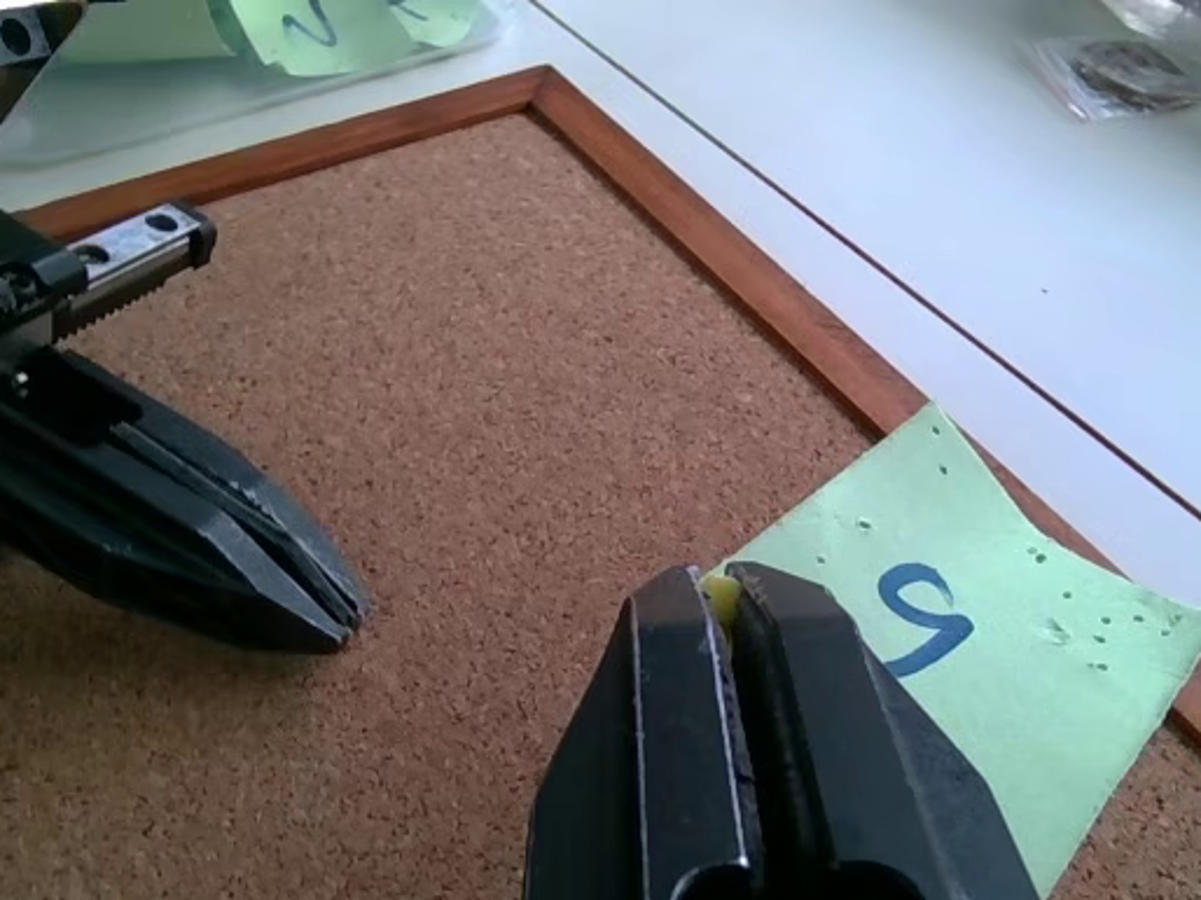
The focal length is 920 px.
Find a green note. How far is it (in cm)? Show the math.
Position in the image: (1047, 665)
Edge pixels: (862, 459), (1134, 758)
Apparent span = √((1134 − 862)² + (758 − 459)²) = 404 px
Real span ≈ 8.6 cm
Depth = focal length × real span ÷ apparent span = 920 × 8.6 ÷ 404 = 19.6 cm
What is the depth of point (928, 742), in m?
0.069
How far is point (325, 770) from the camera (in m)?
0.168
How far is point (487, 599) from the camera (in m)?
0.191
